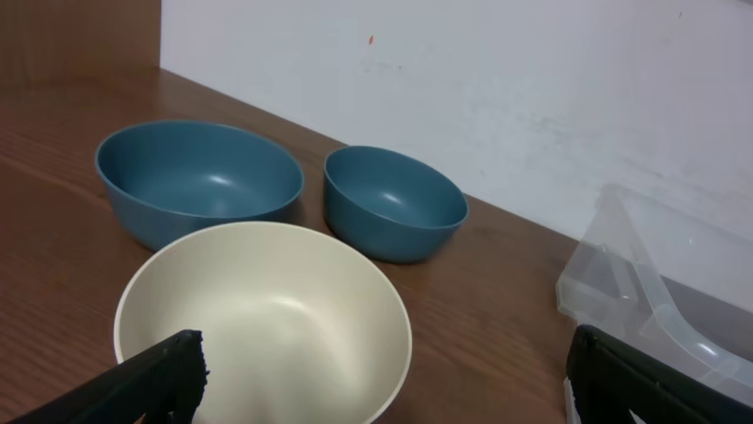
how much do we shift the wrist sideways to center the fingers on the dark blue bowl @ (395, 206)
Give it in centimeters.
2.1 cm to the right
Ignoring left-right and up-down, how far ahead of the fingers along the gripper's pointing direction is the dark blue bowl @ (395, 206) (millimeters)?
approximately 375 mm
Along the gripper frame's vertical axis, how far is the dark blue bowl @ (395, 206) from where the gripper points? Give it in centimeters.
13.7 cm down
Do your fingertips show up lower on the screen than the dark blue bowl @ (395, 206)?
yes
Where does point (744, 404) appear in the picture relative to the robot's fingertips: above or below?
below
